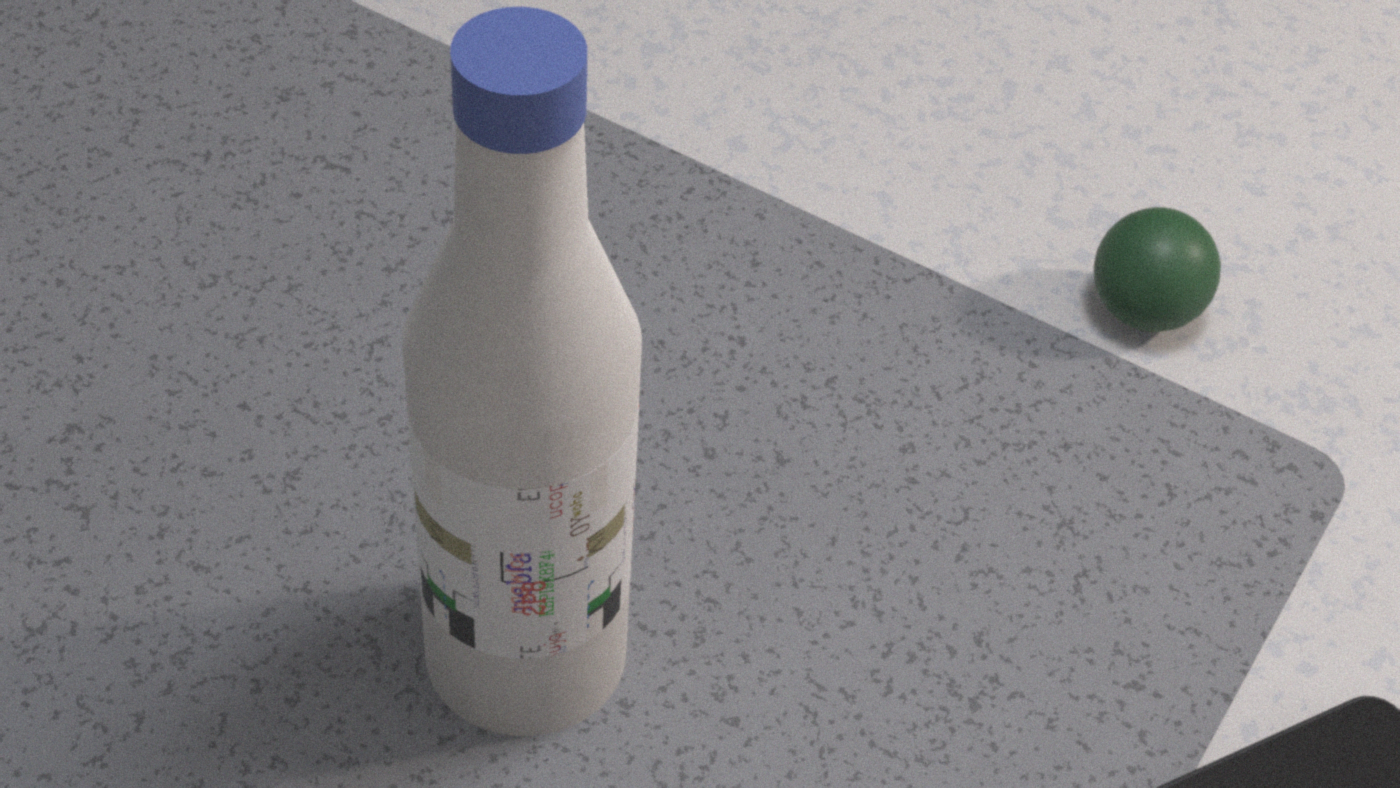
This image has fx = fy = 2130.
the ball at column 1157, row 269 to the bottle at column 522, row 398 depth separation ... 20 cm
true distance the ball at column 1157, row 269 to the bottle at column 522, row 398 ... 28 cm
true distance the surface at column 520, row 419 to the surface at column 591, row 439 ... 2 cm
